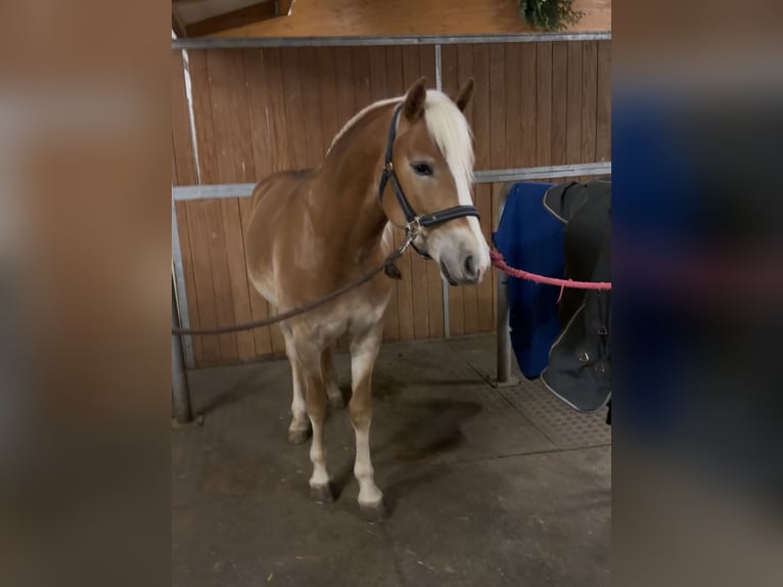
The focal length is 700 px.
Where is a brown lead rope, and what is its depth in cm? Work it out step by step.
Position in the image: (313, 305)
Edge pixels: (172, 333), (411, 239)
Span in pixels = √((411 − 172)² + (333 − 239)²) = 257 px
True span ≈ 101.8 cm
Distance = focal length × true span ÷ span in pixels = 700 × 101.8 ÷ 257 = 277.3 cm
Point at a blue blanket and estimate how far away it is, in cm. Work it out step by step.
Position in the image: (532, 256)
Edge pixels: (527, 182), (536, 376)
Span in pixels = √((536 − 527)² + (376 − 182)²) = 194 px
True span ≈ 97.4 cm
Distance = focal length × true span ÷ span in pixels = 700 × 97.4 ÷ 194 = 351.4 cm
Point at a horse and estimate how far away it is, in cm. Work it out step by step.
Position in the image: (355, 240)
Edge pixels: (312, 495), (422, 78)
Span in pixels = √((422 − 312)² + (495 − 78)²) = 431 px
True span ≈ 173.2 cm
Distance = focal length × true span ÷ span in pixels = 700 × 173.2 ÷ 431 = 281.3 cm
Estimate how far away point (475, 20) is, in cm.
479.2
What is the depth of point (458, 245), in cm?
242.7
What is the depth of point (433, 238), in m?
2.47
